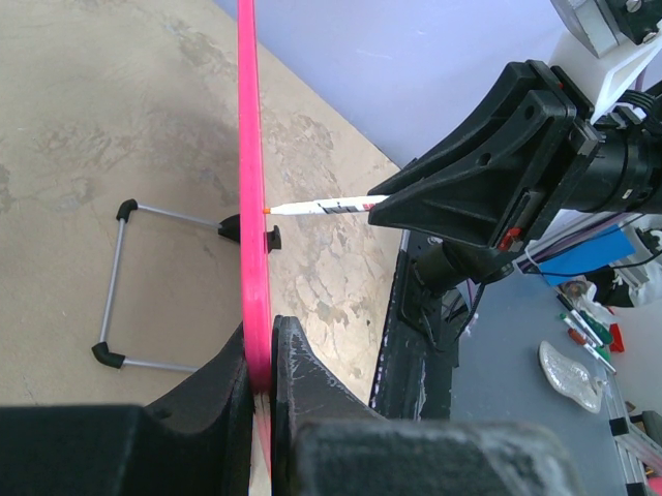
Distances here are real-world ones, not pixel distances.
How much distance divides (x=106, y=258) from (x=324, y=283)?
9.87 inches

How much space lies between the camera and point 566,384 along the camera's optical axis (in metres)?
0.76

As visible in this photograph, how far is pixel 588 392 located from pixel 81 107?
0.88m

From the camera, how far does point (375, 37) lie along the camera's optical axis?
0.74 metres

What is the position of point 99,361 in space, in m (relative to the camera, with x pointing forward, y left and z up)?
(0.320, 0.174, -0.085)

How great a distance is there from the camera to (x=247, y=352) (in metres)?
0.10

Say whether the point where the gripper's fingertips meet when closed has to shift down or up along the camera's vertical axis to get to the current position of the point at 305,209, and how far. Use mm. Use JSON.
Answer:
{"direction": "up", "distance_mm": 52}

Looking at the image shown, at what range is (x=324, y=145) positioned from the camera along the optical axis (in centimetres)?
69.7

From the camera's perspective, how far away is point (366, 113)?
2.727 feet

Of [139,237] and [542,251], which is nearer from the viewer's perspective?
[139,237]

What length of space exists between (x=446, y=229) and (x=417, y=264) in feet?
1.15

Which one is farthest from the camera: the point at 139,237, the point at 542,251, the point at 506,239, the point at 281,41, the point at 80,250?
the point at 542,251

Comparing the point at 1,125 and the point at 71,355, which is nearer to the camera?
the point at 71,355

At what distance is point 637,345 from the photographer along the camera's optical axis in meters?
1.14

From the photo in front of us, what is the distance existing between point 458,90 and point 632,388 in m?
0.91

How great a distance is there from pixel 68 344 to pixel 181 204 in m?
0.18

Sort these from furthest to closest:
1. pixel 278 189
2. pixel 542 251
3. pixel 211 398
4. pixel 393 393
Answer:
1. pixel 542 251
2. pixel 278 189
3. pixel 393 393
4. pixel 211 398

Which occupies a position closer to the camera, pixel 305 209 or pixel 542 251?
pixel 305 209

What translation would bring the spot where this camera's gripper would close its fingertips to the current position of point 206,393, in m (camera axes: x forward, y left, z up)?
(-0.064, 0.005, -0.001)

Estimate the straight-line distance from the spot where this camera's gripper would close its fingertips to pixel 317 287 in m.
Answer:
0.38

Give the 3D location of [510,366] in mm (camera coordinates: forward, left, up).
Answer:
(708, -277, -184)

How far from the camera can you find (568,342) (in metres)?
0.90

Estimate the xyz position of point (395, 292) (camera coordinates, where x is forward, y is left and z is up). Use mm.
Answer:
(613, -86, -61)

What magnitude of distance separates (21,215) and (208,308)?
0.568 feet

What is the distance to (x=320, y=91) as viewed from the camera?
0.82 metres

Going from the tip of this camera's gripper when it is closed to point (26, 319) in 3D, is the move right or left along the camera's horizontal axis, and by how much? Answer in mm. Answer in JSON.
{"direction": "left", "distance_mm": 201}

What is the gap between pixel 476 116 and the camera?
0.922 feet
